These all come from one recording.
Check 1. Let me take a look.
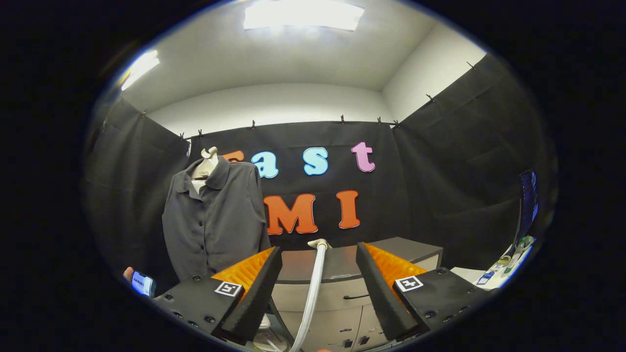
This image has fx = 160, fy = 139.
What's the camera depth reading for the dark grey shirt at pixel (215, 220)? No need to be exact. 46 cm
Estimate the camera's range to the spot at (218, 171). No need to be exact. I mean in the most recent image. 50 cm
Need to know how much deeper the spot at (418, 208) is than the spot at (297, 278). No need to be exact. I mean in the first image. 83 cm
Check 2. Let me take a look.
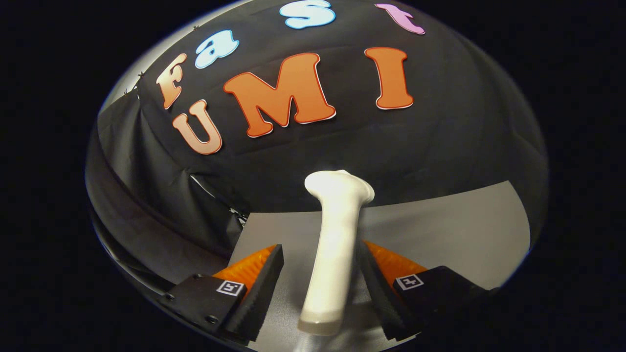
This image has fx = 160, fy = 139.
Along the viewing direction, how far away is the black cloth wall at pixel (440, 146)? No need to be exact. 62 cm
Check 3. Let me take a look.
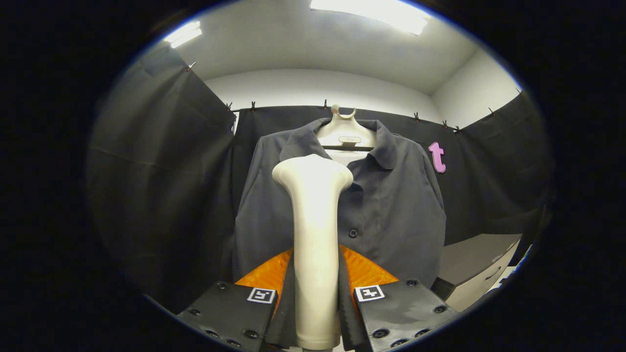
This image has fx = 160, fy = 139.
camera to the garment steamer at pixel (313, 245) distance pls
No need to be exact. 11 cm
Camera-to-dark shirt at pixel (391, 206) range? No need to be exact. 29 cm
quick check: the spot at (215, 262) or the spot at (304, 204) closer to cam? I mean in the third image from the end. the spot at (215, 262)
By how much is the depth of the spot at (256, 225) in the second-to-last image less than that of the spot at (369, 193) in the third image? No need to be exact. 5 cm
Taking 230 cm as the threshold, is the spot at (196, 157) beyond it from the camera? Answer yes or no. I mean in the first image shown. no
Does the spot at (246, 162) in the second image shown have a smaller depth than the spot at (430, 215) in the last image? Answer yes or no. no
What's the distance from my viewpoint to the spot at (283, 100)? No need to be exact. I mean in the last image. 178 cm
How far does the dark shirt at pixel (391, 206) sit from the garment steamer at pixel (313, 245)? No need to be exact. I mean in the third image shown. 24 cm
